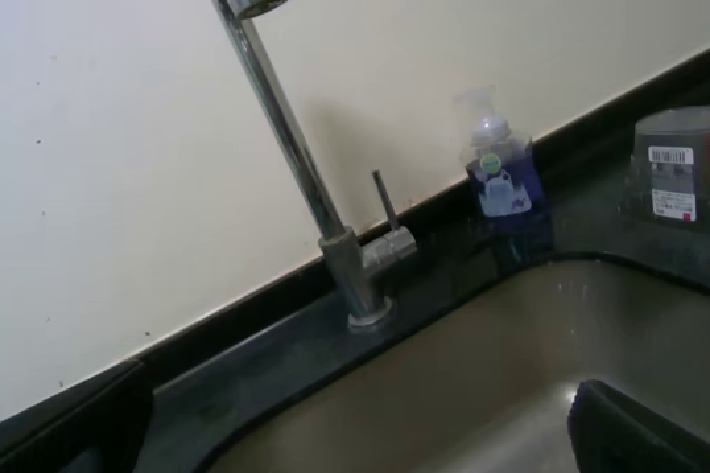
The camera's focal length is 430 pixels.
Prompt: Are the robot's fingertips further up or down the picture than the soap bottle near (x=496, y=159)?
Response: down

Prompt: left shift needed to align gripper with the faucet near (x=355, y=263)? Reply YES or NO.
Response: YES

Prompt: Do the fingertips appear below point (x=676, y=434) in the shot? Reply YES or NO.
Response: NO

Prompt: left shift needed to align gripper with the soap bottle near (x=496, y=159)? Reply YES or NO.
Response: NO

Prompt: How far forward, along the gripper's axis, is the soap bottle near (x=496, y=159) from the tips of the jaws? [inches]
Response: 14.4 inches

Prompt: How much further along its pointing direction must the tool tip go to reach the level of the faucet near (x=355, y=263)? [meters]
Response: 0.257 meters

